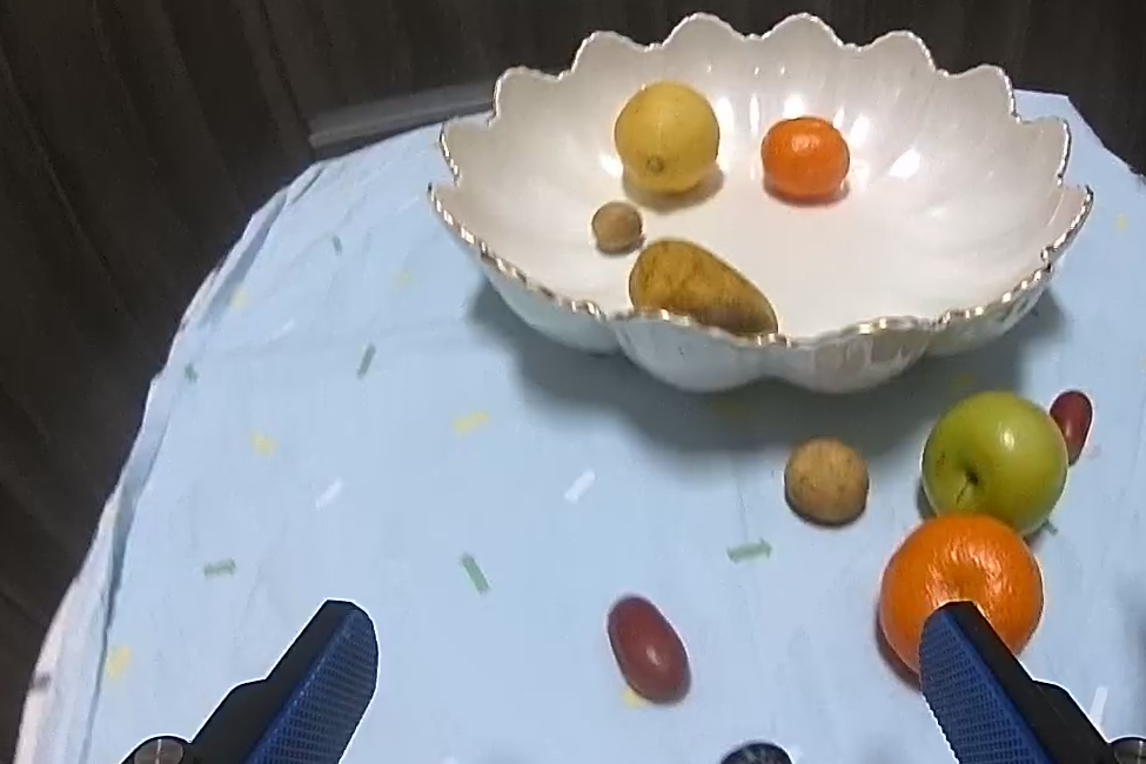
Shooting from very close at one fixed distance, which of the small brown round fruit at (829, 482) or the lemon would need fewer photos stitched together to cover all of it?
The small brown round fruit

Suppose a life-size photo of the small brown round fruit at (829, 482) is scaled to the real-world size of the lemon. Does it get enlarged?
Yes

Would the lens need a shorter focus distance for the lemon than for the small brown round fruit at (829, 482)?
No

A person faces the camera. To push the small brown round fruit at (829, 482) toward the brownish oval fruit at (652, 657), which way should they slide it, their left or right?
Right

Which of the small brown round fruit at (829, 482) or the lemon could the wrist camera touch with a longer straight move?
The lemon

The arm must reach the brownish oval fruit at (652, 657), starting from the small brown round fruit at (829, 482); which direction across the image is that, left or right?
Left

